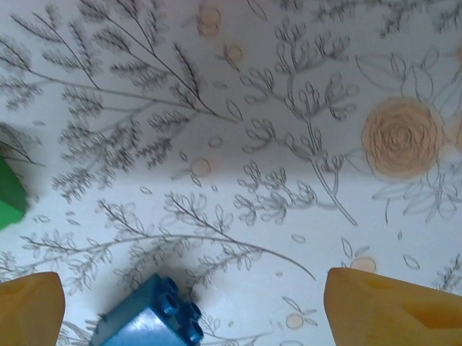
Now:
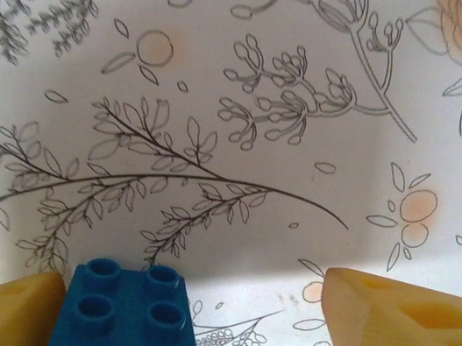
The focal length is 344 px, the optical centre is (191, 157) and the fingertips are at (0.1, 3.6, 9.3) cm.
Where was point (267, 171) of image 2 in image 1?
[262, 238]
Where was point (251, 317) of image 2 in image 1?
[251, 334]
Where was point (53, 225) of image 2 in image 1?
[136, 262]
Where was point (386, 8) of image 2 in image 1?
[332, 148]
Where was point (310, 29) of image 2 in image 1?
[287, 159]
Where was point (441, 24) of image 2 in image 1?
[366, 158]
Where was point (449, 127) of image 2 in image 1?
[378, 218]
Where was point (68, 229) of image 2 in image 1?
[144, 265]
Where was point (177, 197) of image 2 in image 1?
[208, 251]
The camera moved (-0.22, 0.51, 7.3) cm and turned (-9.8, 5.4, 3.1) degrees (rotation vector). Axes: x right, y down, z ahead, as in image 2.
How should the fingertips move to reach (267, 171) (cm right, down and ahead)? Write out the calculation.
Match in image 1: (262, 238)
Lens distortion: small
Without the rotation = (262, 238) rotated by (9.8, -5.4, -3.1) degrees = (230, 174)
Shift in x = 230 - 267 = -37 px
Pixels from centre = 230 - 191 = 39 px
Depth = (focal length * move right - pixels from centre * move ahead) / shift = (344 * (-0.22) - 39 * 7.3) / (-37) = (-75.68 - 284.7) / (-37) = -360.38 / (-37) = 9.7 cm
Right of the camera = (x - centre x) * depth / focal length = (267 - 191) * 9.7 / 344 = 2.1 cm
Down from the camera = (y - centre y) * depth / focal length = (171 - 157) * 9.7 / 344 = 0.4 cm
Offset = (right, down, depth) - fingertips = (2.1, 0.4, 9.7) - (0.1, 3.6, 9.3) = (2.0, -3.2, 0.4) cm
Would closing now pinch that exact spot? no
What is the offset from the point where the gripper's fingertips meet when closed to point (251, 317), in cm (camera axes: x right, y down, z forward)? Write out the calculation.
Match in image 1: (251, 334)
Lens distortion: small
Without the rotation = (251, 334) rotated by (9.8, -5.4, -3.1) degrees = (222, 261)
Shift in y = 261 - 317 = -56 px
Pixels from centre = 261 - 157 = 104 px
Depth = (focal length * move down - pixels from centre * move ahead) / shift = (344 * 0.51 - 104 * 7.3) / (-56) = (175.44 - 759.2) / (-56) = -583.76 / (-56) = 10.4 cm
Right of the camera = (x - centre x) * depth / focal length = (251 - 191) * 10.4 / 344 = 1.8 cm
Down from the camera = (y - centre y) * depth / focal length = (317 - 157) * 10.4 / 344 = 4.8 cm
Offset = (right, down, depth) - fingertips = (1.8, 4.8, 10.4) - (0.1, 3.6, 9.3) = (1.7, 1.2, 1.1) cm
Would closing now pinch that exact spot? maybe
